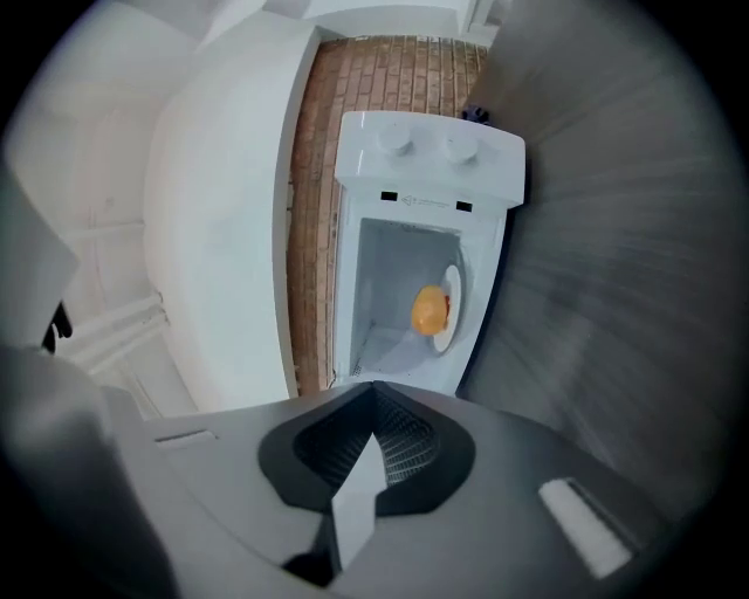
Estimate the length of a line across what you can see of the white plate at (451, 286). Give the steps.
Actual size ≈ 15.0 cm
Edges: (442, 353), (455, 267)
Size in pixels = sqrt((455 - 442)^2 + (353 - 267)^2) = 87 px
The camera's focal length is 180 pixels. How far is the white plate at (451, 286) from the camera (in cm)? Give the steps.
Depth = focal length * actual size / size in pixels = 180 * 15.0 / 87 = 31.0 cm
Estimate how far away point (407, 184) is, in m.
0.19
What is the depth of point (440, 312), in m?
0.29
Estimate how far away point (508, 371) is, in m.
0.19
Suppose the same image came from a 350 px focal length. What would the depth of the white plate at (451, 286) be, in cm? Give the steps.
Depth = focal length * actual size / size in pixels = 350 * 15.0 / 87 = 60.3 cm
